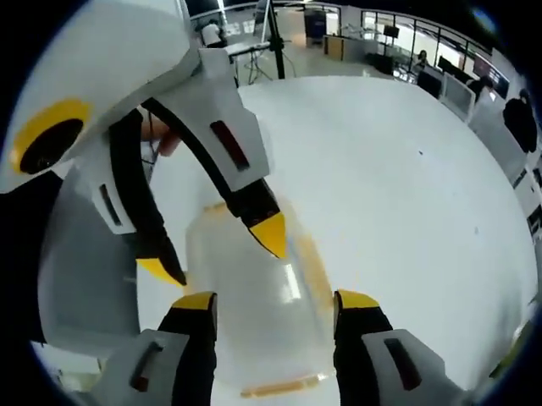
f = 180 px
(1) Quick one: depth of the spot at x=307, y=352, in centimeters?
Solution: 15.0 centimeters.
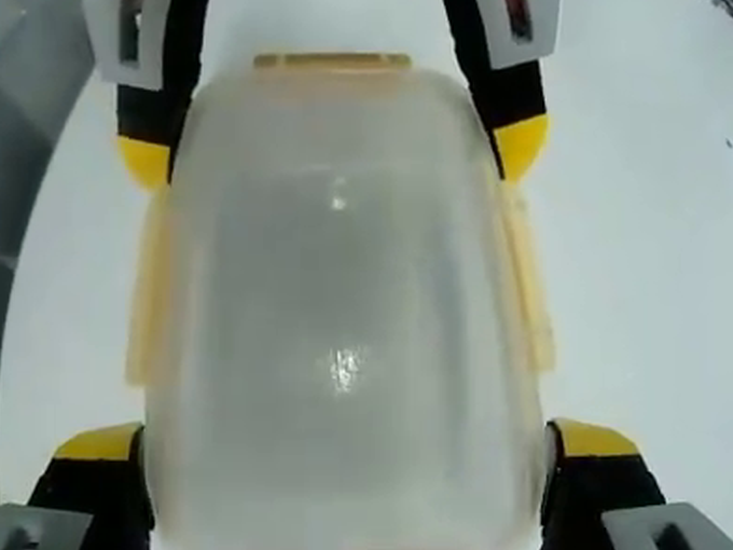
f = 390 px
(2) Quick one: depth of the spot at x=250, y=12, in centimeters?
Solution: 25.3 centimeters.
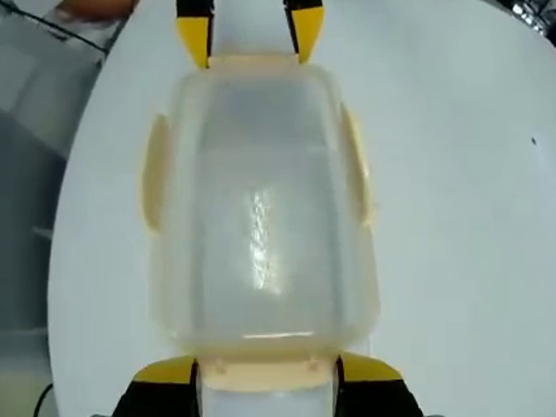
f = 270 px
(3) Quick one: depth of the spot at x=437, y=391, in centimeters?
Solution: 16.4 centimeters.
